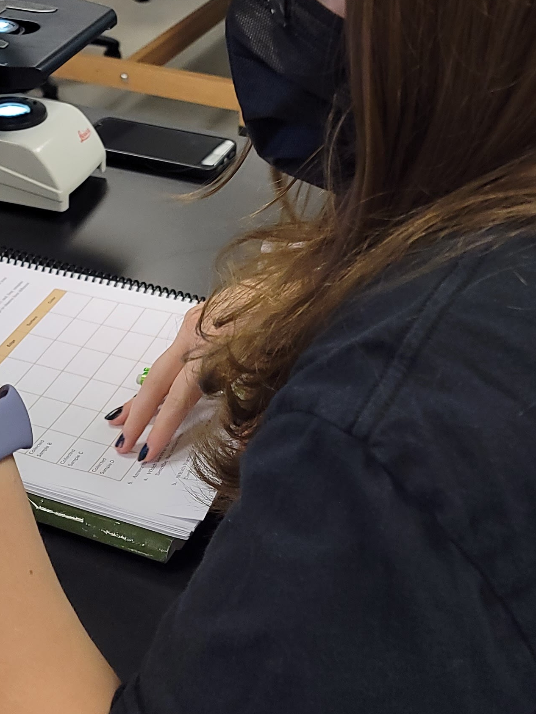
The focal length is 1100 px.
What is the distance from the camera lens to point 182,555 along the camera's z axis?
0.76m

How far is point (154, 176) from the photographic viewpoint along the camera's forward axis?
1.23 meters

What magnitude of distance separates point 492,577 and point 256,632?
0.10 metres

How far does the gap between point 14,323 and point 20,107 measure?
33 centimetres

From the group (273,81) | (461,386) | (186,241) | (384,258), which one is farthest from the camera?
(186,241)

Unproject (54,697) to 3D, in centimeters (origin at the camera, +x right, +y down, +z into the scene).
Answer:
(-10, 16, 55)

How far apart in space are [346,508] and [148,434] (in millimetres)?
387

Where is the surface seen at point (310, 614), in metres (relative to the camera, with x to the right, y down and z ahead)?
(0.02, 0.10, 0.45)

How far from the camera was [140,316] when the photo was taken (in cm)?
96

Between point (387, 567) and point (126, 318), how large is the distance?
1.84 ft

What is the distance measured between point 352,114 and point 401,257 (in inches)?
4.5

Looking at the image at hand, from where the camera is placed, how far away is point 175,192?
1200 millimetres

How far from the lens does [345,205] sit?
24.0 inches

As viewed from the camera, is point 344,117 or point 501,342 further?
point 344,117

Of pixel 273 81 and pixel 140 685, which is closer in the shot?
pixel 140 685

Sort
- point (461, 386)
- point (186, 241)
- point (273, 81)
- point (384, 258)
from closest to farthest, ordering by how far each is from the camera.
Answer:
point (461, 386)
point (384, 258)
point (273, 81)
point (186, 241)

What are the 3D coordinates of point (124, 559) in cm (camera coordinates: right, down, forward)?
(-9, 13, 76)

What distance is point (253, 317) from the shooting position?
30.7 inches

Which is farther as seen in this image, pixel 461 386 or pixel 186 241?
pixel 186 241

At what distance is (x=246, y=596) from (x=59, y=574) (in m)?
0.32

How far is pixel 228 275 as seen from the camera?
36.0 inches

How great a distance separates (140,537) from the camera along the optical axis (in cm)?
76

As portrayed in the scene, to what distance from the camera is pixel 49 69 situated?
45.3 inches
